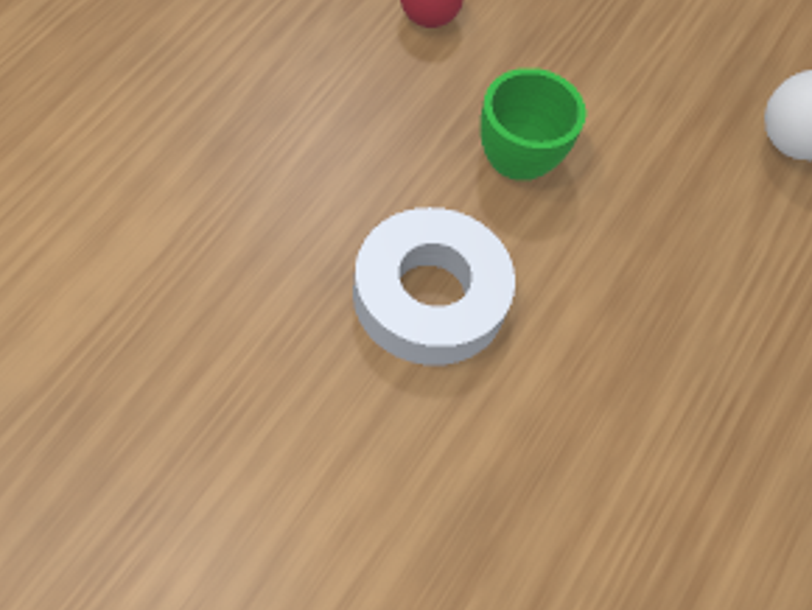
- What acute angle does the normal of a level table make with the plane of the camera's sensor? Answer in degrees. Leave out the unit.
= 61
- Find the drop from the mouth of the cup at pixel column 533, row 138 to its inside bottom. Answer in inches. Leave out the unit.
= 1.2
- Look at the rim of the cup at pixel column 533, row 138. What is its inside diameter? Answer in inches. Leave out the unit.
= 1.6
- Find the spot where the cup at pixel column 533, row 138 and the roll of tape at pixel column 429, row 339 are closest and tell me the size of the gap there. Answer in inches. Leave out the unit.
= 1.4
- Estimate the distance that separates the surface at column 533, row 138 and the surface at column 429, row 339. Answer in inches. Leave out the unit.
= 5.2
